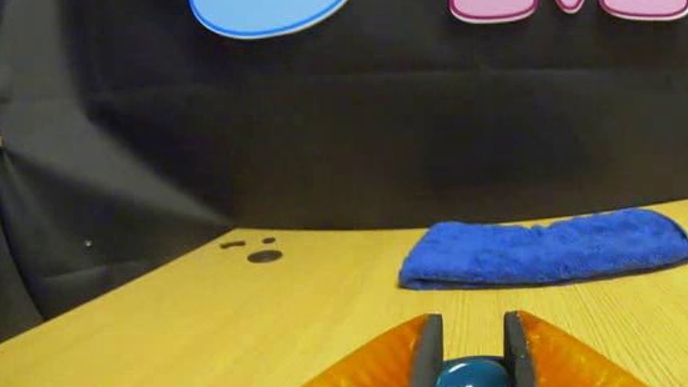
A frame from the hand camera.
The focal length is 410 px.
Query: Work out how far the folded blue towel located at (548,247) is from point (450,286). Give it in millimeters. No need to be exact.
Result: approx. 133 millimetres
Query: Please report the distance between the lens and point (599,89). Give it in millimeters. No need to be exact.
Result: approx. 456 millimetres
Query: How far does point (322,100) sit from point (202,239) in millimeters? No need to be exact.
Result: approx. 394 millimetres
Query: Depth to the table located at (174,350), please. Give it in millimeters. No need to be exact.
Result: approx. 346 millimetres
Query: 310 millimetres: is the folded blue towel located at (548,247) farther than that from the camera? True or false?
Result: true
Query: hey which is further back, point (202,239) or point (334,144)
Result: point (202,239)
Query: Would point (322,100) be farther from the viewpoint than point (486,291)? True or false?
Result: true
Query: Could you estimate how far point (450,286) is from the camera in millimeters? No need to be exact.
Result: approx. 435 millimetres
